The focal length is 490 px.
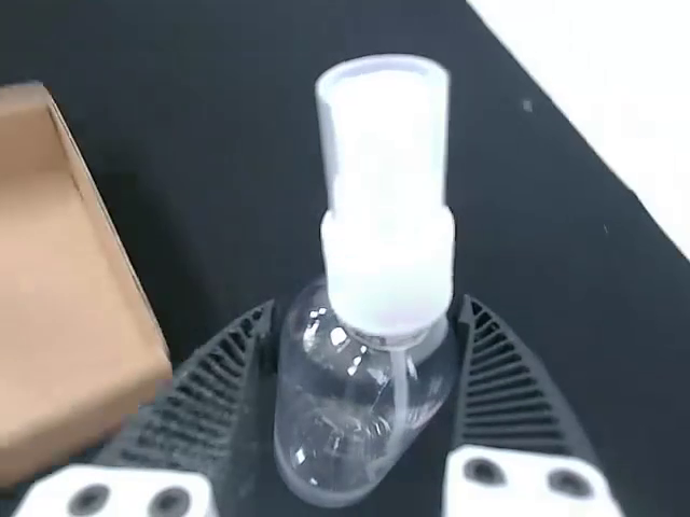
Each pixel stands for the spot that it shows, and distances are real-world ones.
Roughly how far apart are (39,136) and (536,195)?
1.022 ft

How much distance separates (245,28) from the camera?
383 mm

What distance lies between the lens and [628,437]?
27.1 cm

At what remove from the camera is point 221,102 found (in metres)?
0.336

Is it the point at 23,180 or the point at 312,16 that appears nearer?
the point at 23,180

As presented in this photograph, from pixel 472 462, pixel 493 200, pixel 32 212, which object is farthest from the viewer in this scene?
pixel 493 200

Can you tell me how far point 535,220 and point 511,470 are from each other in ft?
0.943

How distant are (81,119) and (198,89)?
7.7 cm

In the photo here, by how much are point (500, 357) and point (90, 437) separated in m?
0.192

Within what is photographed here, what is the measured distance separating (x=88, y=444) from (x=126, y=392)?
0.145ft

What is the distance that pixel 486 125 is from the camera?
37.9 cm

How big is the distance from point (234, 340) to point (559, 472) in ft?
0.237

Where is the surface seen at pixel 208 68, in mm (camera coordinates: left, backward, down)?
(93, -351, -132)

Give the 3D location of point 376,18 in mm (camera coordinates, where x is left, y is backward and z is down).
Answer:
(-33, -427, -204)

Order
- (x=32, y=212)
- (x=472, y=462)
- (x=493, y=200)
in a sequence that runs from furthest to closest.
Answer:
(x=493, y=200) > (x=32, y=212) > (x=472, y=462)

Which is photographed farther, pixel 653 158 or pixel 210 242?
pixel 653 158

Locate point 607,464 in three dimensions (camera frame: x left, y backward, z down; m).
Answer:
(-0.142, -0.260, 0.112)

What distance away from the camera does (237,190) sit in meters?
0.301

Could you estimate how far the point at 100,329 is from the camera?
242 millimetres

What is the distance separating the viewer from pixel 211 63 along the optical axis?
0.355 m

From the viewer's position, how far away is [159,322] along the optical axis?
25.0 cm

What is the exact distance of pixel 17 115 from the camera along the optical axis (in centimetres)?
24.2

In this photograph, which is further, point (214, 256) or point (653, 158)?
point (653, 158)
